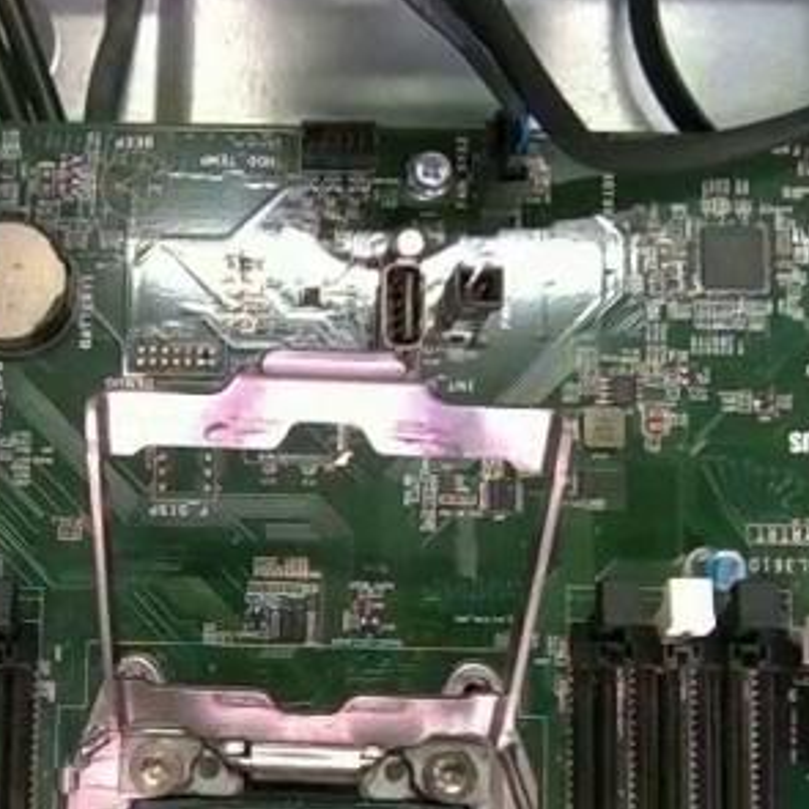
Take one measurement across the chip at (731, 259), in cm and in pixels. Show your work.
Actual size: about 1.2 cm
Edges: (697, 259), (769, 259)
Size in pixels = 769 - 697 = 72 px
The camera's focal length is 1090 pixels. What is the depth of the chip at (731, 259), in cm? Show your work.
Distance = focal length * actual size / size in pixels = 1090 * 1.2 / 72 = 18.2 cm
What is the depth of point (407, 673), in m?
0.180
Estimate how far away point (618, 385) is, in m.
0.183
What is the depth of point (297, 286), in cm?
18.6
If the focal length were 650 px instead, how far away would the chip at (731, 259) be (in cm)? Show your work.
Distance = focal length * actual size / size in pixels = 650 * 1.2 / 72 = 10.8 cm
